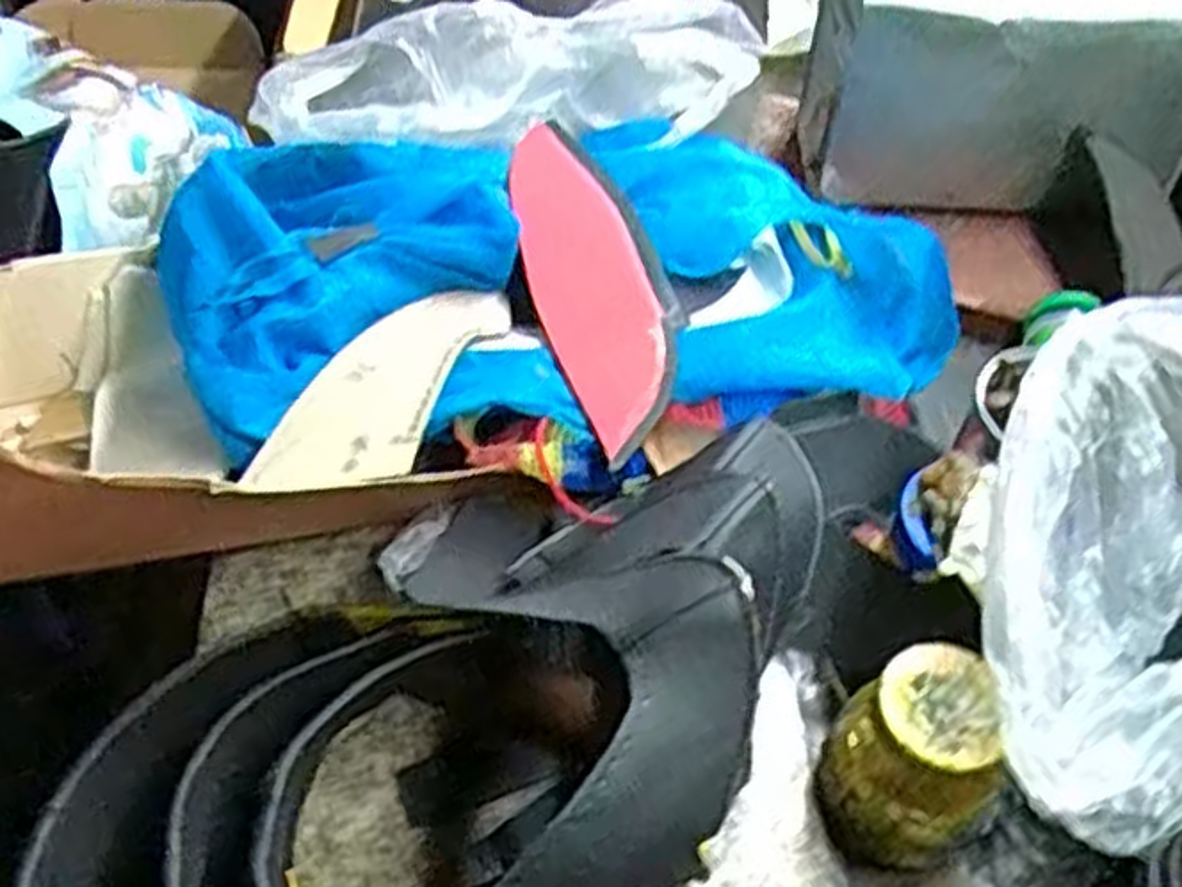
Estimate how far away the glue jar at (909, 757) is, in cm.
49.2
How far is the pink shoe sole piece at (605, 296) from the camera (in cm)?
60.7
